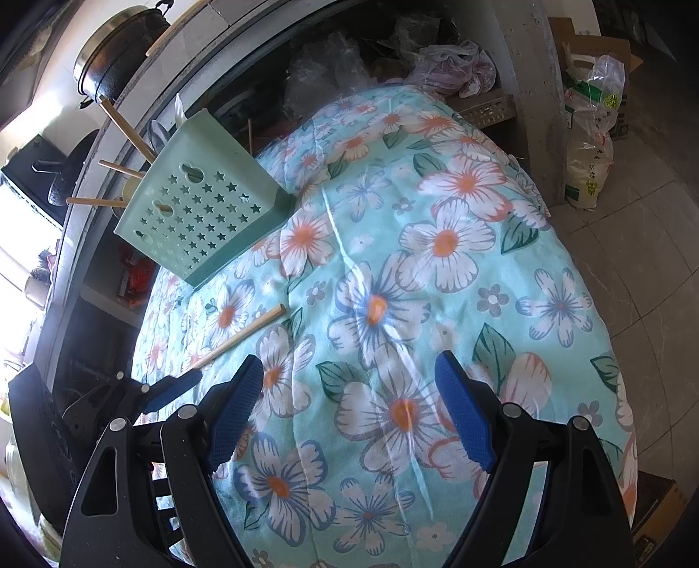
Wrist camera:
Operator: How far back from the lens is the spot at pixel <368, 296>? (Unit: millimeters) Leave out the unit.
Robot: 166
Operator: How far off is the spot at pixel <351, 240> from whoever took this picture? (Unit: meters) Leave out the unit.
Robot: 0.196
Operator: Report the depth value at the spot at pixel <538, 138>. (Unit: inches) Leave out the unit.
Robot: 16.1
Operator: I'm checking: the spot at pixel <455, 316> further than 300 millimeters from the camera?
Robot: No.
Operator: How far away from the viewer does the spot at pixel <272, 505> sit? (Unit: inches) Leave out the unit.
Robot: 4.8
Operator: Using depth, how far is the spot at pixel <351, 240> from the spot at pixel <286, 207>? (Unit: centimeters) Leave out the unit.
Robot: 9.9
